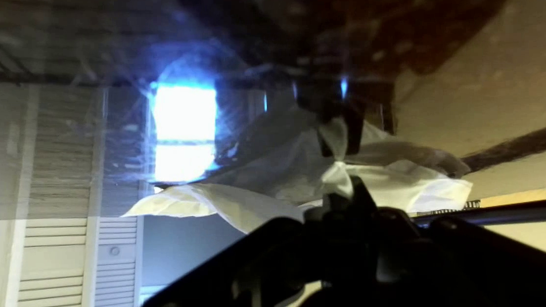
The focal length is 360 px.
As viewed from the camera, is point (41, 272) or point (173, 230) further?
point (173, 230)

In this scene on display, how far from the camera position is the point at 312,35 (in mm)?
66

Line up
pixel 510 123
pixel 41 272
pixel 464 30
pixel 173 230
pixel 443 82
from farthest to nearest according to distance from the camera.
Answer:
pixel 173 230, pixel 41 272, pixel 510 123, pixel 443 82, pixel 464 30

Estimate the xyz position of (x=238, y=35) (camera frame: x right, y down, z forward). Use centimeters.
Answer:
(-0.6, -2.1, 6.5)

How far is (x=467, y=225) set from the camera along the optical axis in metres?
0.120

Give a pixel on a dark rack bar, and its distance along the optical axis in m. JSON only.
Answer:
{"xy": [527, 213], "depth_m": 0.246}

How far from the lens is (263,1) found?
0.056m

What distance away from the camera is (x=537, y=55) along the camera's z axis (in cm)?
7.7

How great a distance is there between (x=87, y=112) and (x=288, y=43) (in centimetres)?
6.1

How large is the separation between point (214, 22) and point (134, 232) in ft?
7.045

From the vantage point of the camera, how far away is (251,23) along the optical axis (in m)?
0.062

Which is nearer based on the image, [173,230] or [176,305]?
[176,305]

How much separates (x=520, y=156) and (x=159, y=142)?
17.1 cm

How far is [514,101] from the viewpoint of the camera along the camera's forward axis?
103 millimetres

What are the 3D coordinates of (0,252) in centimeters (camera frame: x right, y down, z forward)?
(-87.0, 31.6, 116.8)

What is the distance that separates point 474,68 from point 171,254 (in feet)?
7.391

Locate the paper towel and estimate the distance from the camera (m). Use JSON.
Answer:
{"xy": [338, 177], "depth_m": 0.154}

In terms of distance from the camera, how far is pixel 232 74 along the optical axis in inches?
3.15

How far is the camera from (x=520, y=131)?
0.135 metres
